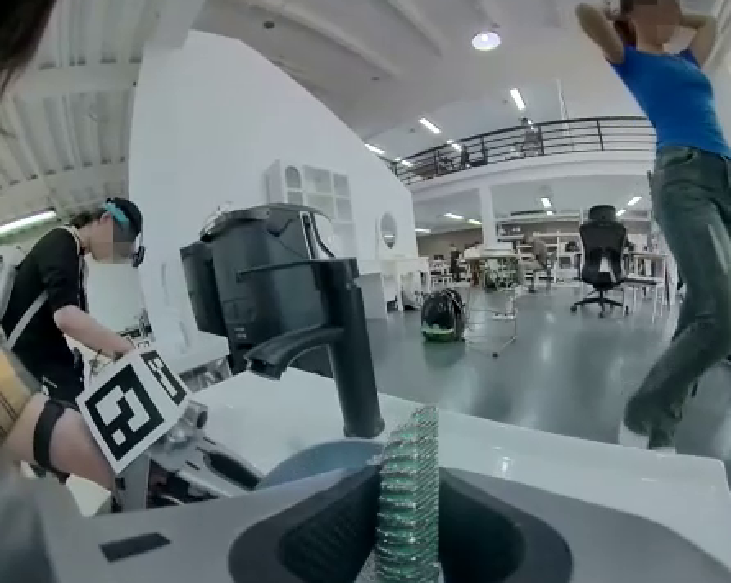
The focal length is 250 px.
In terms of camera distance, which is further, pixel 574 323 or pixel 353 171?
pixel 353 171

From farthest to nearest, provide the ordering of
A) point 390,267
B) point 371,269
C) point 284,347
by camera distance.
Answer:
point 390,267 → point 371,269 → point 284,347

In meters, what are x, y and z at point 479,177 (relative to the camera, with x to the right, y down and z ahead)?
(2.499, -2.726, 5.257)

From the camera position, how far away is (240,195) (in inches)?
91.05

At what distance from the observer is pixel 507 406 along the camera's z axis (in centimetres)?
91.0

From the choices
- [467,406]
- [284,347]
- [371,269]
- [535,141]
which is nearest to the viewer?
[284,347]

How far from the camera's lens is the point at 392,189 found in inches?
167.72

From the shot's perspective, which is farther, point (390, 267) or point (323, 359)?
point (390, 267)

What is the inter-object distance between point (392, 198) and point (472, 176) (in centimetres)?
248.7

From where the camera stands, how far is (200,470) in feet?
0.503

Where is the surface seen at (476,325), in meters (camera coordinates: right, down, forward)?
(1.086, 0.308, 2.266)

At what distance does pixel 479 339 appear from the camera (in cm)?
182.5

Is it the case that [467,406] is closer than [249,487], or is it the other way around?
[249,487]

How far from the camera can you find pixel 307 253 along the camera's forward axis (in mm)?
1386

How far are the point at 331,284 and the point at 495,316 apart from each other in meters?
2.547

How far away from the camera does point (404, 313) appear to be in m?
3.258

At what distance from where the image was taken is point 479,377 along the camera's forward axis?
1234 mm

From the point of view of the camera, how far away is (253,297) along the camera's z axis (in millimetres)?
1239

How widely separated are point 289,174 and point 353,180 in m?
1.164

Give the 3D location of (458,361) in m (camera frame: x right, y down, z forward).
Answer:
(0.607, 0.450, 1.504)

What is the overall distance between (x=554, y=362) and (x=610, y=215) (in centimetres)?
189.9

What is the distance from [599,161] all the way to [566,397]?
5.613 m

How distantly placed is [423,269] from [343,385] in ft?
13.385
